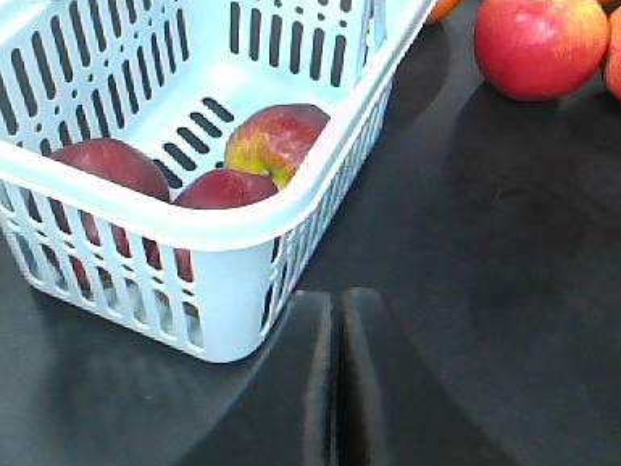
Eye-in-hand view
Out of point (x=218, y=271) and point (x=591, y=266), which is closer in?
Point (x=218, y=271).
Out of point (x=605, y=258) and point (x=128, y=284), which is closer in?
Point (x=128, y=284).
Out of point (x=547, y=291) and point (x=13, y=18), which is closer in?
Point (x=13, y=18).
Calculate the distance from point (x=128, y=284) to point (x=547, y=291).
23.4 centimeters.
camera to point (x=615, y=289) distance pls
46.8 centimeters.
